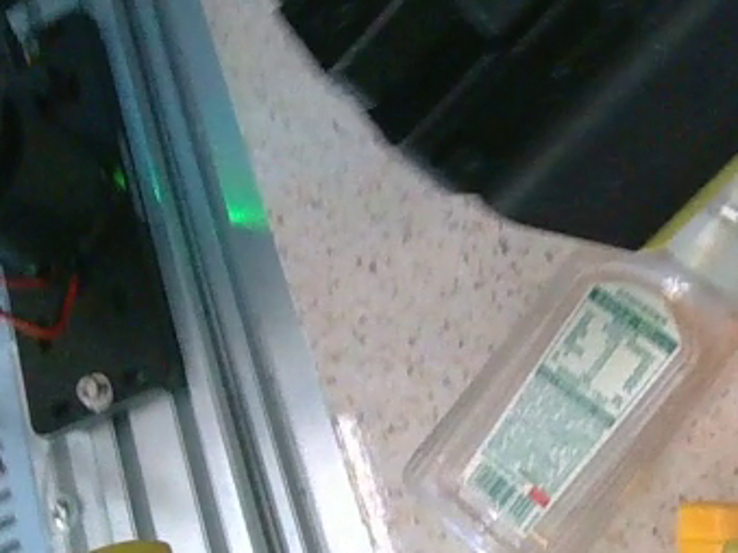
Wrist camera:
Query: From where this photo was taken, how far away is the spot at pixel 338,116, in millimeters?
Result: 362mm
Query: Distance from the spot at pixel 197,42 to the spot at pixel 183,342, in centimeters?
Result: 14cm
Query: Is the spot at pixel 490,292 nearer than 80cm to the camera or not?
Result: yep
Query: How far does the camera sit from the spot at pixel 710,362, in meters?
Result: 0.25m
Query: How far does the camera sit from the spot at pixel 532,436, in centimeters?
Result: 24cm
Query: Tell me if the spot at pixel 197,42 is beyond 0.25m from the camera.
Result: yep
